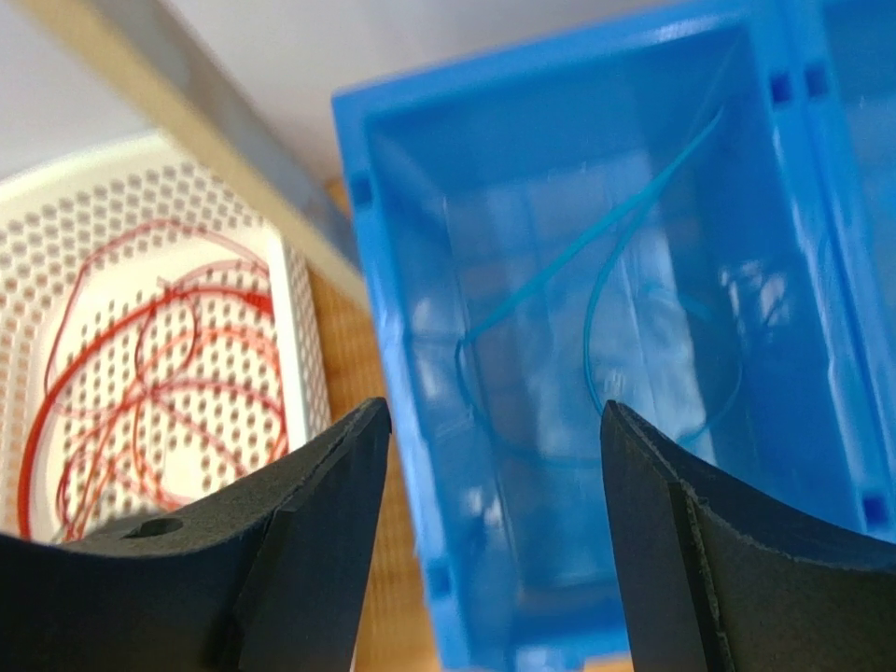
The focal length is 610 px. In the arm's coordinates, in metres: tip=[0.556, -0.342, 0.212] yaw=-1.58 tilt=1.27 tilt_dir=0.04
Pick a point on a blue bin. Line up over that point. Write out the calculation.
Blue bin: pixel (383, 210)
Where the gripper would land: (557, 506)
Gap right in the picture ≈ -0.044 m
Gap up in the picture ≈ 0.082 m
Picture right, in the arm's axes = (cos(yaw), sin(yaw)) = (cos(-1.58), sin(-1.58)) = (-0.009, -1.000)
Picture up, in the arm's axes = (-sin(yaw), cos(yaw)) = (1.000, -0.009)
Move = gap right × picture right + gap up × picture up = -0.044 × (-0.009, -1.000) + 0.082 × (1.000, -0.009) = (0.082, 0.043) m
Target = tip + move = (0.556, -0.342) + (0.082, 0.043) = (0.638, -0.299) m
Length of the move = √(0.082² + 0.043²) = 0.093 m
Already lined up (within 0.02 m)? 0.093 ≥ 0.02, so no
